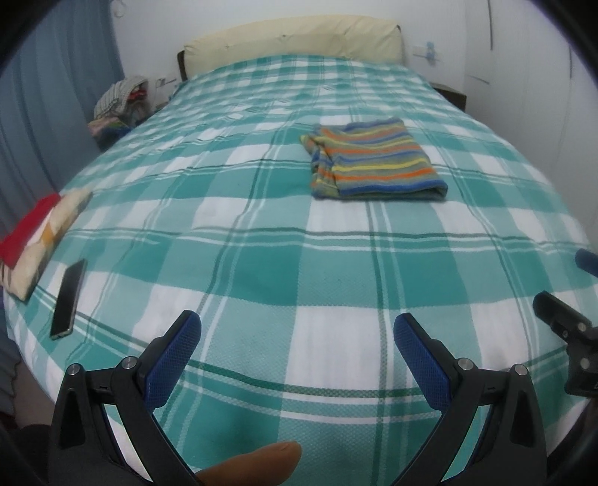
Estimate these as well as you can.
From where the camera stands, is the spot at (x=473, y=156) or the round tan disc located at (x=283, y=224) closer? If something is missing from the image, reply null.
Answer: null
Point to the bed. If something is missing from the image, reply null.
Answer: (x=262, y=262)
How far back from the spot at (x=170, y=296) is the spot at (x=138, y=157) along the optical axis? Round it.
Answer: It's 33 centimetres farther away.
